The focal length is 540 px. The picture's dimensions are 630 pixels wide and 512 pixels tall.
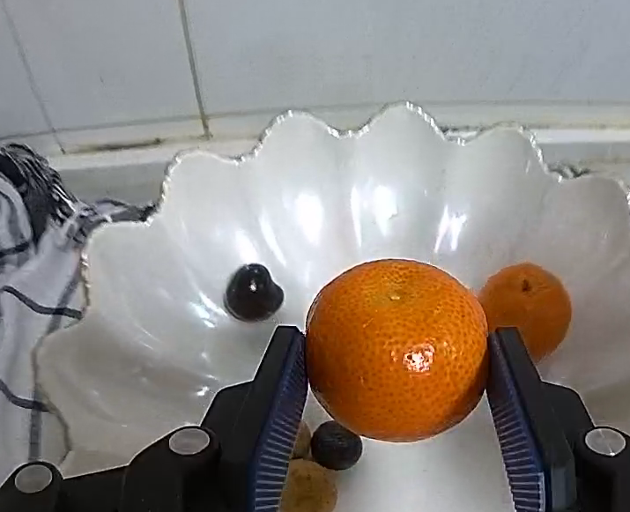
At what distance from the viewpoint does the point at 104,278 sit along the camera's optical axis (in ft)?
0.763

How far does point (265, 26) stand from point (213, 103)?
5.9 centimetres

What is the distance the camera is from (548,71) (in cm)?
28.8

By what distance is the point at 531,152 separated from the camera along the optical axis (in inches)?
10.61

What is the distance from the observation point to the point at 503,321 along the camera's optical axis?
23.6 centimetres

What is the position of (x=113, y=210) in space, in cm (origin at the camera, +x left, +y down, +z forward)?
(12.3, -2.5, 31.2)

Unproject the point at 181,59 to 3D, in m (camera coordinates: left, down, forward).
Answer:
(0.078, -0.108, 0.285)

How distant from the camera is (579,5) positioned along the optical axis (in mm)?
253

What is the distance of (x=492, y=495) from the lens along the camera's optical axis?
0.210m

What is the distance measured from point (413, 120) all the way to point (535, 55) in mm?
83

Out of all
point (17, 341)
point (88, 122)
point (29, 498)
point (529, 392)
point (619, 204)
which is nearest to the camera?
point (29, 498)

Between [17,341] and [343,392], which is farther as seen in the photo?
[17,341]

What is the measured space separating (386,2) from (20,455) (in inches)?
11.98

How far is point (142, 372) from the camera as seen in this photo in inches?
9.12

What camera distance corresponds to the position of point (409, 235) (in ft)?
0.973

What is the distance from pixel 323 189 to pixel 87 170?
0.507 feet

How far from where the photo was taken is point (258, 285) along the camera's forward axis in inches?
10.47

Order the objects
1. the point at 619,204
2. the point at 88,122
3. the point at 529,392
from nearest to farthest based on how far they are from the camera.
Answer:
1. the point at 529,392
2. the point at 619,204
3. the point at 88,122

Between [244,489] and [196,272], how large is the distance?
7.81 inches

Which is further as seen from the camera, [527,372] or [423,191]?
[423,191]

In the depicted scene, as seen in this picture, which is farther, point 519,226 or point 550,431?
point 519,226

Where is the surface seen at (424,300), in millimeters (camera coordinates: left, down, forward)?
(-23, 10, 114)

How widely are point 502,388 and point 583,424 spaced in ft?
0.069
